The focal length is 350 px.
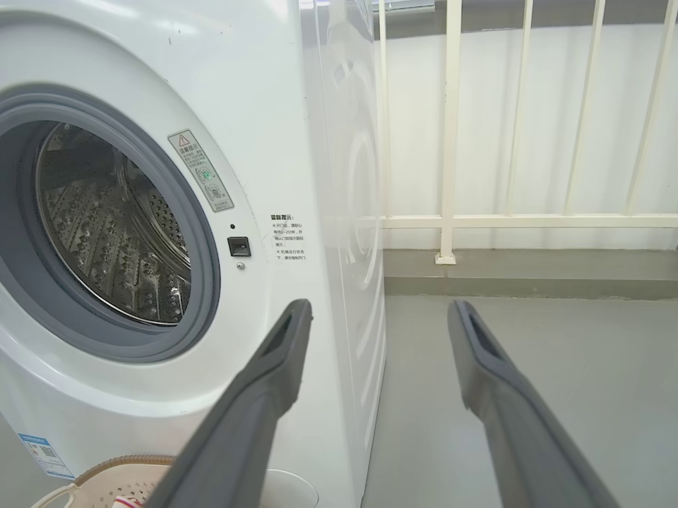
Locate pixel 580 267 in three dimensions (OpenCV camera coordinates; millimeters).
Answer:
(840, 48, 1143)

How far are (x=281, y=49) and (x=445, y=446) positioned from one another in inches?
26.48

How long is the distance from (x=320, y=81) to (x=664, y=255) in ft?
4.835

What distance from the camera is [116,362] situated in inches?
19.55

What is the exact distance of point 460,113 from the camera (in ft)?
3.567

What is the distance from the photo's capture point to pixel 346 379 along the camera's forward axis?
42.9cm

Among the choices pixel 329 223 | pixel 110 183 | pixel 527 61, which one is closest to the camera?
pixel 329 223

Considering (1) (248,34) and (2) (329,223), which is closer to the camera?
(1) (248,34)

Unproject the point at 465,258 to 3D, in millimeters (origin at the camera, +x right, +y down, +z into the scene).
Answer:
(459, 17, 1241)

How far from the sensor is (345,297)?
0.415m

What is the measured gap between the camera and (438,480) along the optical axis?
1.868ft

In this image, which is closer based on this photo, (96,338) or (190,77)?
(190,77)

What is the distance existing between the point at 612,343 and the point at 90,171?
1224 millimetres

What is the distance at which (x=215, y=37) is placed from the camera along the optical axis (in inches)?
11.03

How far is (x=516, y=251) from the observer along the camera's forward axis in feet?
4.203

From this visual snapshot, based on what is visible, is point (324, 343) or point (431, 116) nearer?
point (324, 343)

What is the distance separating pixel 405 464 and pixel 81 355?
0.539 m

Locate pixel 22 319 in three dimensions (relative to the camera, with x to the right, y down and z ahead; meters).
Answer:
(-0.434, 0.091, 0.499)

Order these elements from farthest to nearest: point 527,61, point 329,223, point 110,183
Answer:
point 527,61
point 110,183
point 329,223

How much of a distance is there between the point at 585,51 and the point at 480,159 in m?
0.418

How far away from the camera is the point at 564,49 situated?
3.139 feet

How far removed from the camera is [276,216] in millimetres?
331

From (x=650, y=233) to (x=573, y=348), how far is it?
27.12 inches
